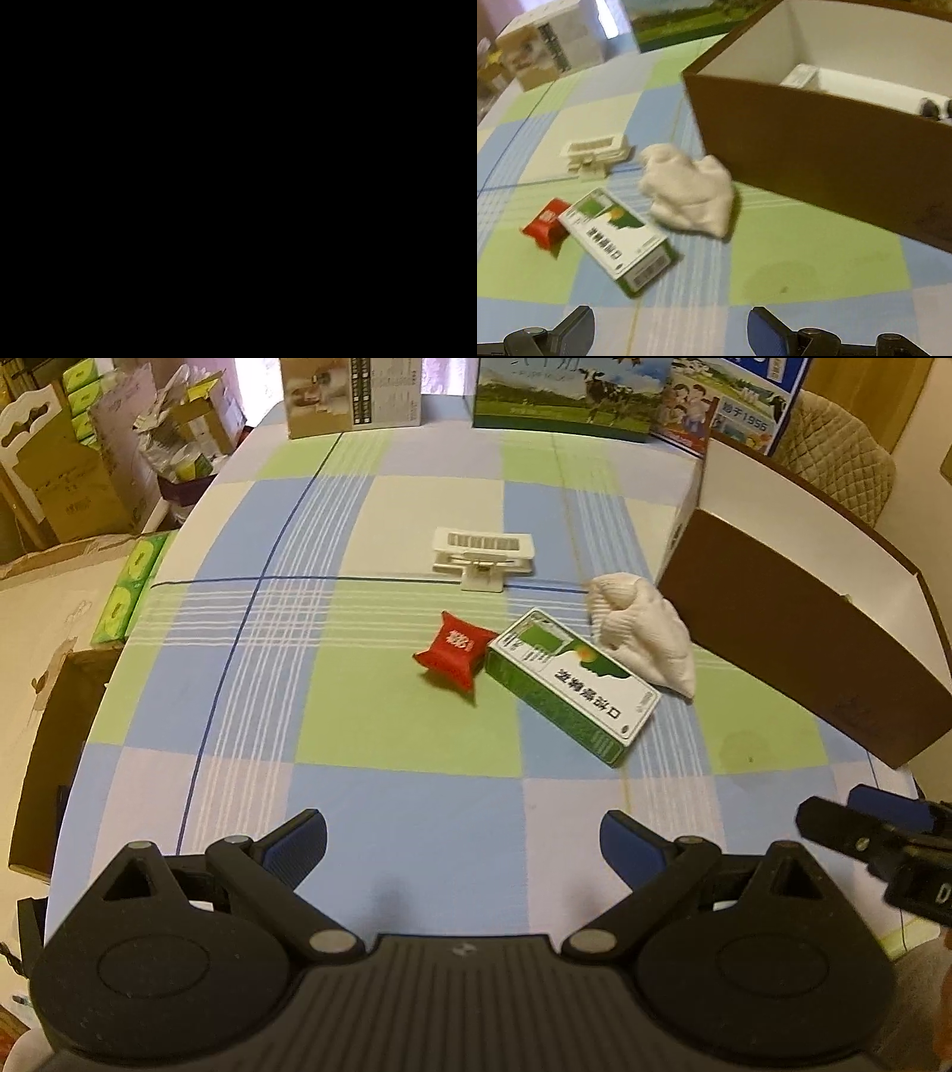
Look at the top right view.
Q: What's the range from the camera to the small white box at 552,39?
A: approximately 587 millimeters
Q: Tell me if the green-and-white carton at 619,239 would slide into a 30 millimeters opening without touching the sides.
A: no
